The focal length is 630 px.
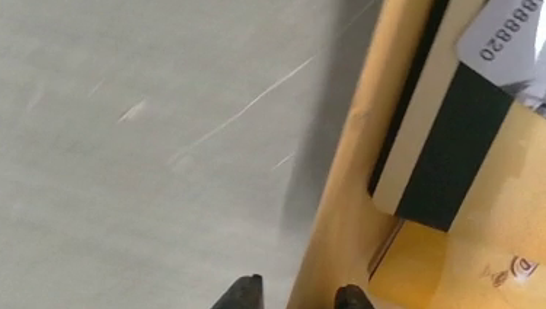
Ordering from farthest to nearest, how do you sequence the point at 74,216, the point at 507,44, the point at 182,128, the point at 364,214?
the point at 74,216
the point at 182,128
the point at 364,214
the point at 507,44

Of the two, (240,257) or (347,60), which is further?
(240,257)

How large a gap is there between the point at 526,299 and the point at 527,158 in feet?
0.120

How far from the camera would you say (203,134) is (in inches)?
6.24

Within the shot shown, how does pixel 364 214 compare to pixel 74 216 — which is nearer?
pixel 364 214

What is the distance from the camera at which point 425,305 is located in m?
0.144

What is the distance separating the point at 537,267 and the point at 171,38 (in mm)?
96

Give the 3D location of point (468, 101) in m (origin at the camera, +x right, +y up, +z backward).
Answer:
(0.037, 0.010, -0.118)

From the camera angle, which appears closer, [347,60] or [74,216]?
[347,60]

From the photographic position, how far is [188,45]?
147 millimetres

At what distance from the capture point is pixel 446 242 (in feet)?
0.441

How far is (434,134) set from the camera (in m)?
0.123

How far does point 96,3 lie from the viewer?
5.82 inches

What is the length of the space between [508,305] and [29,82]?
0.420 ft

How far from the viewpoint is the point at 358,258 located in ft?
0.456

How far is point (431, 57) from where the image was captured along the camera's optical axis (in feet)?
0.381

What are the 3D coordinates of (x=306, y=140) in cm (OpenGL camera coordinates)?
(0.8, 0.3, -15.2)

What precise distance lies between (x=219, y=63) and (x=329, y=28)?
27 mm

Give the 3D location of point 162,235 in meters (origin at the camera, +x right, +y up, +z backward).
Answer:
(-0.031, -0.023, -0.179)

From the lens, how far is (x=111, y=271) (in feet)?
0.627

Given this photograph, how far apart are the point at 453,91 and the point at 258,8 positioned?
0.046 meters

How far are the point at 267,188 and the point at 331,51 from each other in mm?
41

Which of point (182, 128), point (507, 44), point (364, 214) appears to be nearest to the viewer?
point (507, 44)
